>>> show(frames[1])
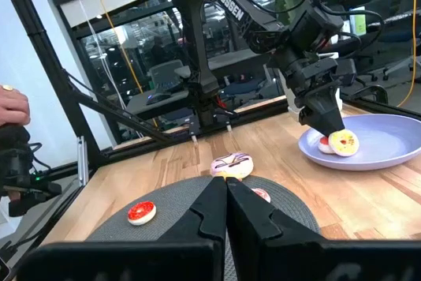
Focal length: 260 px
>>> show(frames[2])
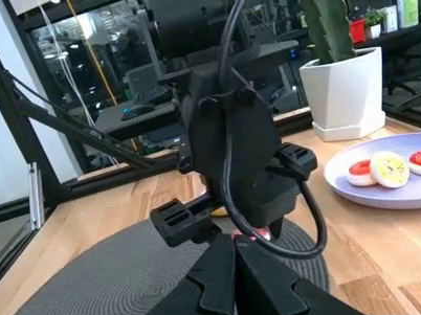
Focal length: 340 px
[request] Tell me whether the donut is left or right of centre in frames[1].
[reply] Left.
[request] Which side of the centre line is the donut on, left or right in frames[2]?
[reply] Right.
